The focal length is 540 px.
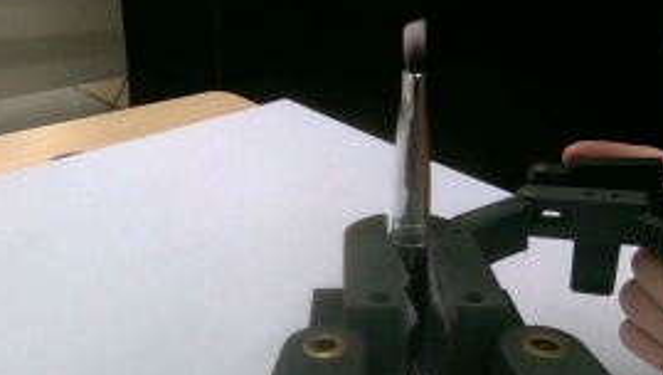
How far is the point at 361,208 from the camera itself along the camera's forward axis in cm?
44.1

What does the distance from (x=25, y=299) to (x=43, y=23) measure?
4.975 ft

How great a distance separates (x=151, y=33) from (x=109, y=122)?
89.3cm

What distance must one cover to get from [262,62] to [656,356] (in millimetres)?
1292

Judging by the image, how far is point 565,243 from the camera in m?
0.445

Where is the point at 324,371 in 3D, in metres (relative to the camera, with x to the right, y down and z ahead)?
(-0.001, 0.023, 0.064)

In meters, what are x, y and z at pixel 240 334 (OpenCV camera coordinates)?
(-0.050, 0.081, 0.292)

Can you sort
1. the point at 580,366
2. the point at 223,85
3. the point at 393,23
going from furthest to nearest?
the point at 223,85 > the point at 393,23 > the point at 580,366

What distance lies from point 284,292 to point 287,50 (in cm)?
107.5

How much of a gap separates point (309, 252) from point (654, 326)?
22.4cm

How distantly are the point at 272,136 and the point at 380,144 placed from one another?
114mm

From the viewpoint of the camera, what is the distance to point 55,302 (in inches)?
11.44

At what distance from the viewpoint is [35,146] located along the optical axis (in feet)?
1.582

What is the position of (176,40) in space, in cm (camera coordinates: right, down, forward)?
(-39.6, -37.4, 141.6)

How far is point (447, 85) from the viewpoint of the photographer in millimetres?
1051

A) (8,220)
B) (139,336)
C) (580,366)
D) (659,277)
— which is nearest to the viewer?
(580,366)

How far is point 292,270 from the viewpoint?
353 millimetres

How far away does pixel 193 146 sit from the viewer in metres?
0.489

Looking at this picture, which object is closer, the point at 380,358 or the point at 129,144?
the point at 380,358

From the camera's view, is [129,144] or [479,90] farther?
[479,90]

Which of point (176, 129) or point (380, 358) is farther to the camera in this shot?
point (176, 129)

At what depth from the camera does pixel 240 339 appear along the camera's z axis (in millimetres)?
290

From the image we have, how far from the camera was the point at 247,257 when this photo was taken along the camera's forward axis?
356 millimetres
